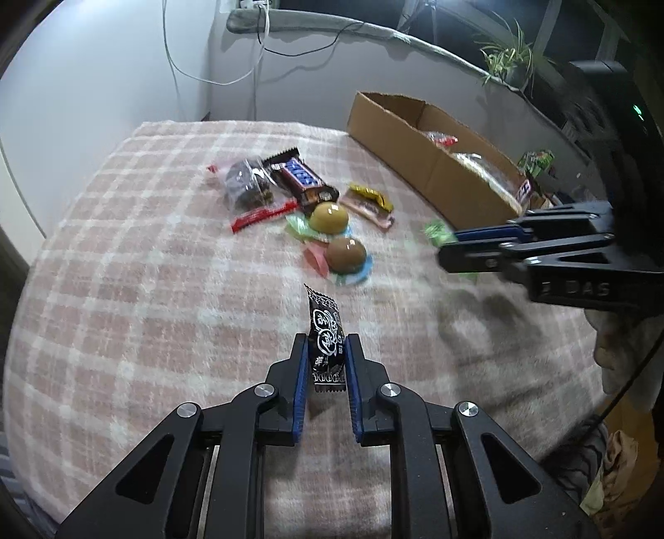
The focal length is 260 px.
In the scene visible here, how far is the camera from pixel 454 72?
0.492 m

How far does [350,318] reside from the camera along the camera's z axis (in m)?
0.155

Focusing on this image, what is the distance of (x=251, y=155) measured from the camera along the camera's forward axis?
9.36 inches

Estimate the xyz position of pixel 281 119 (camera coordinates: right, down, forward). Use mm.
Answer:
(-135, -456, 638)

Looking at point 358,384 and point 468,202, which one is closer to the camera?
point 358,384

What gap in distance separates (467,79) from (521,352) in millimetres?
768

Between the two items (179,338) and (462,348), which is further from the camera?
(462,348)

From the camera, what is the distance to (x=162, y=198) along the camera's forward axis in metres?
0.182

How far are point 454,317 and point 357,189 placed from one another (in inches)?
5.31

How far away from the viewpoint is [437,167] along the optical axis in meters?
0.218

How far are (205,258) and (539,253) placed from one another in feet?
0.638

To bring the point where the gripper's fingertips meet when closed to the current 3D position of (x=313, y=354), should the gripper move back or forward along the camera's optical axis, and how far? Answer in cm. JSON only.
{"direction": "back", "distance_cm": 2.0}

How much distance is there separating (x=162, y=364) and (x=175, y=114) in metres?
0.525

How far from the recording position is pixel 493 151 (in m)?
0.286

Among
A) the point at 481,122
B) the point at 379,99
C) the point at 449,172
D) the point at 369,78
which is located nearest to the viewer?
the point at 449,172

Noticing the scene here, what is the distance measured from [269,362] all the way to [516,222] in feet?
0.592

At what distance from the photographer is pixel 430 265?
0.198 m

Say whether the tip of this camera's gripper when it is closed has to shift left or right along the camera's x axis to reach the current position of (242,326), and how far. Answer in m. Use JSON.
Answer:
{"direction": "left", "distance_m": 0.048}

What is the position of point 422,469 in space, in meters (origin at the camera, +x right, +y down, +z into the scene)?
(0.023, 0.046, 0.045)

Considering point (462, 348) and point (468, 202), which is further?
point (468, 202)

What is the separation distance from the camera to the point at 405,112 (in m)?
0.335

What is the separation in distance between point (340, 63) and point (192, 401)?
74.6 cm

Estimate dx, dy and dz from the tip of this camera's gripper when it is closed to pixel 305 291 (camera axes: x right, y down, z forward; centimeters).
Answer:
(-1.4, -2.4, 2.9)

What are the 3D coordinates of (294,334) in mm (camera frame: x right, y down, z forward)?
(-19, 34, 142)

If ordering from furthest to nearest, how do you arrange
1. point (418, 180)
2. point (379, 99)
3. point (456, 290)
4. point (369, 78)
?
point (369, 78) → point (379, 99) → point (418, 180) → point (456, 290)

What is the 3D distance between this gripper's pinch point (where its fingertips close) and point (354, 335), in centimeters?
1.8

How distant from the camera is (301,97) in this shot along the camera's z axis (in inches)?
23.06
